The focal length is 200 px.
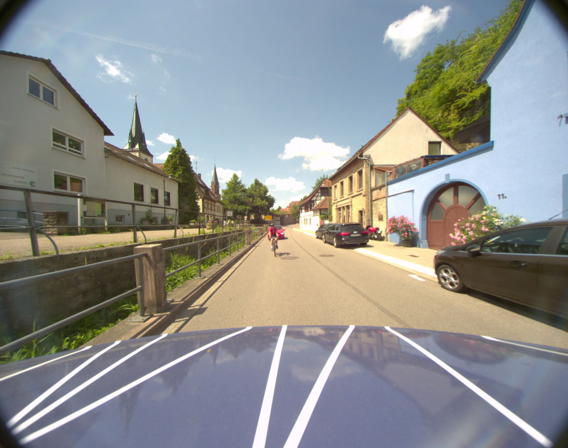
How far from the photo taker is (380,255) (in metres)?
9.10

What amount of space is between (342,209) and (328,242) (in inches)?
354

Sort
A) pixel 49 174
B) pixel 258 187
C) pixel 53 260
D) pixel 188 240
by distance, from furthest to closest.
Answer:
pixel 258 187 > pixel 49 174 > pixel 188 240 > pixel 53 260

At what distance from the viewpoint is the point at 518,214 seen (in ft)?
19.5

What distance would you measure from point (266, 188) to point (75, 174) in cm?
4773

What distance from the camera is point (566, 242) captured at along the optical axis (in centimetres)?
249

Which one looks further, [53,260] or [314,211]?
[314,211]

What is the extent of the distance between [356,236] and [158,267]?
9.59m

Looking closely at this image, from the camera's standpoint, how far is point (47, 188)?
12084mm

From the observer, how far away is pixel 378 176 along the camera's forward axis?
51.7ft

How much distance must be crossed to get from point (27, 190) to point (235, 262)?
13.1 metres

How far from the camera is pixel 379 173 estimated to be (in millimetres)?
15375

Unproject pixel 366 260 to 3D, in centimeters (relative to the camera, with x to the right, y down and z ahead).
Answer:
(340, 144, 832)

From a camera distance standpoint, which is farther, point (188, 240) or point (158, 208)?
point (158, 208)

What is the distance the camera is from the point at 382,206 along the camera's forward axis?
14.2 m

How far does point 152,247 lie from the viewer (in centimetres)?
535

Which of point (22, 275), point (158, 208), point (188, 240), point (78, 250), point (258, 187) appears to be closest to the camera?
point (22, 275)

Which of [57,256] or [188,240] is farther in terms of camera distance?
[188,240]

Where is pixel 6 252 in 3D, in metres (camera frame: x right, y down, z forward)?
(-6.15, 0.57, 4.40)

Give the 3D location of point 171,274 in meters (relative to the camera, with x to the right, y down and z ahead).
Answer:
(-2.96, 1.25, 5.20)

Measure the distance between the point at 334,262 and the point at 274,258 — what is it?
2721 mm

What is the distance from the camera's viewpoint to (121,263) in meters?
4.22

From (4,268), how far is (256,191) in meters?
59.8
